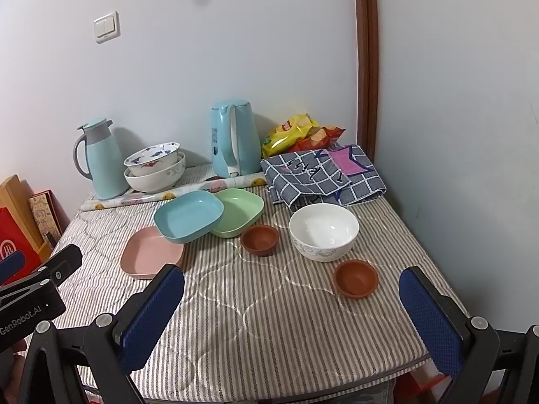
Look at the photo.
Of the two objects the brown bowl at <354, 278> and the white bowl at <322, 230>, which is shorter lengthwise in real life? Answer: the brown bowl
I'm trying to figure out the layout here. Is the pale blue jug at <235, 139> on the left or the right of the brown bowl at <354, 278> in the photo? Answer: left
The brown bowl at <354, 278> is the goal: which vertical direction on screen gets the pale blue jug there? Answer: down
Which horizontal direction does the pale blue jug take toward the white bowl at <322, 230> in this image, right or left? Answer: right
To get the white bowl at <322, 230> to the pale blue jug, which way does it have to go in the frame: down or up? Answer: up
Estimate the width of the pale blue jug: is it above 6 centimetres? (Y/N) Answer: Y
